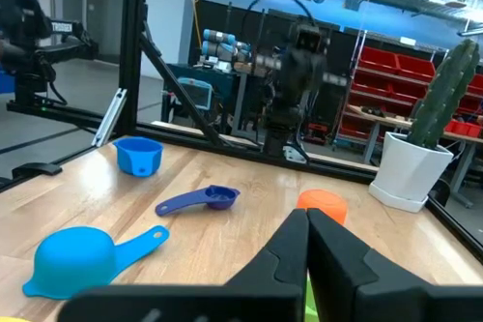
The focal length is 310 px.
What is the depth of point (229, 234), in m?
0.43
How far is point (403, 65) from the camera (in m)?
3.71
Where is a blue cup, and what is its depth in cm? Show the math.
Pixel: (140, 151)
Edges: (117, 157), (160, 157)
Size in pixels = 160 − 117 = 43 px
Actual size ≈ 7.0 cm
Distance = focal length × actual size / size in pixels = 310 × 7.0 / 43 = 50.5 cm
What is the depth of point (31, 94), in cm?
72.0
